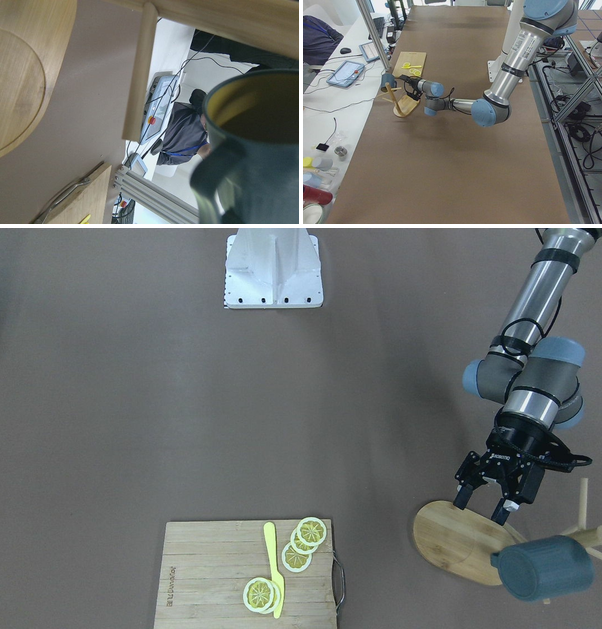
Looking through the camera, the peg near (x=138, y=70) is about 127 mm away.
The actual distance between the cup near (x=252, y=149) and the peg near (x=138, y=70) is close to 86 mm.
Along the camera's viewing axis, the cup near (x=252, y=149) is 136 mm out.
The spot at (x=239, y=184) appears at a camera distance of 155 mm.
